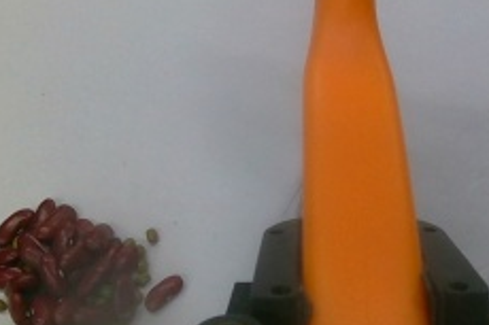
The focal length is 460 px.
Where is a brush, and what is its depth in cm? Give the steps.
Location: (358, 134)
Opposite edges: (303, 234), (417, 226)
Span in the image = sqrt((417 - 303)^2 + (234 - 226)^2) = 114 px
Physical span: about 2.2 cm
Depth = focal length * physical span / span in the image = 460 * 2.2 / 114 = 8.9 cm
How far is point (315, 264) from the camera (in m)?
0.086
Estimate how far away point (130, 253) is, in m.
0.159
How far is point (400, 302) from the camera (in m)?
0.081
